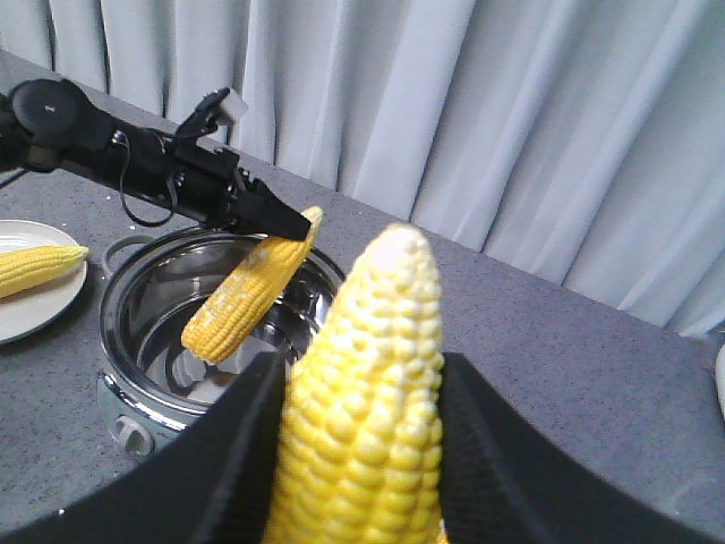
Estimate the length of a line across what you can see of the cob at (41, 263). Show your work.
True size ≈ 4.2 cm
Opposite edges: (37, 246), (46, 282)
Apparent size = √((46 - 37)² + (282 - 246)²) = 37 px
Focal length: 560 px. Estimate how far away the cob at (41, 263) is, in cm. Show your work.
Depth = focal length × true size / apparent size = 560 × 4.2 / 37 = 63.6 cm
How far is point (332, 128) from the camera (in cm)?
84.8
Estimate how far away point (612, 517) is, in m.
0.07
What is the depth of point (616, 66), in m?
0.67
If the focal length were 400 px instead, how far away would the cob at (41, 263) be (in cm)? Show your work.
Depth = focal length × true size / apparent size = 400 × 4.2 / 37 = 45.4 cm
